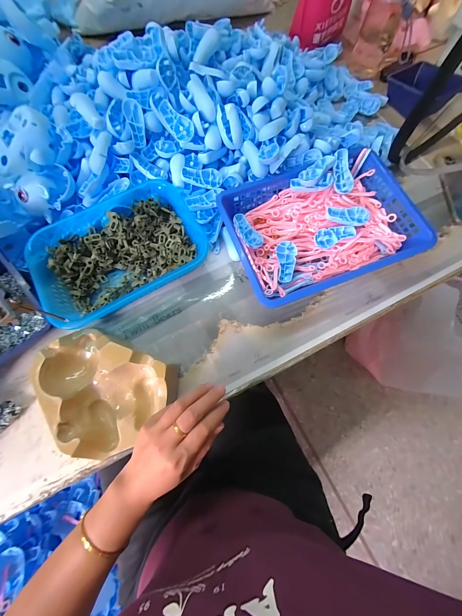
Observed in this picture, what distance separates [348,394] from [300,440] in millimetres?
284

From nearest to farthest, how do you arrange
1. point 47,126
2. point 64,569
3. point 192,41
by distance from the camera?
point 64,569, point 47,126, point 192,41

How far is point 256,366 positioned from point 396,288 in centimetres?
27.3

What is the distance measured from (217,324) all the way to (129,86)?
17.12 inches

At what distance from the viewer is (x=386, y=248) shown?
0.39 metres

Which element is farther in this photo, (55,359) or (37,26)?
(37,26)

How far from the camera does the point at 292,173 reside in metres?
0.41

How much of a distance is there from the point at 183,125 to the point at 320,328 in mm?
402

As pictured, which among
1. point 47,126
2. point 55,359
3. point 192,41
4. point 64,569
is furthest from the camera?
point 192,41

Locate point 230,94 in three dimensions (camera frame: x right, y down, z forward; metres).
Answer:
(0.000, -0.363, 0.398)

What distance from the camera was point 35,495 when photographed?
32.0 centimetres

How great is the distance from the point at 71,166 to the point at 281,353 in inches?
18.79

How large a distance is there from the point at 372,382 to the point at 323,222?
35.61 inches

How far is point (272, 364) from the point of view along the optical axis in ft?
1.20

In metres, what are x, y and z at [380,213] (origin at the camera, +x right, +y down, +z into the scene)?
(0.260, -0.164, 0.406)

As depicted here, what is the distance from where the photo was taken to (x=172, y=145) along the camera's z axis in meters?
0.41

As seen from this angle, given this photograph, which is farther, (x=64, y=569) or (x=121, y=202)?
(x=121, y=202)

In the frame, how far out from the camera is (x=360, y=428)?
96.8cm

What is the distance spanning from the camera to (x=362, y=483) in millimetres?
909

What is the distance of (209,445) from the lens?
0.27 meters

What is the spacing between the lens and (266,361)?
366 mm

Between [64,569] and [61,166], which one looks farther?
[61,166]

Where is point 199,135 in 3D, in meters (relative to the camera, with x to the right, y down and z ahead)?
(-0.052, -0.290, 0.394)
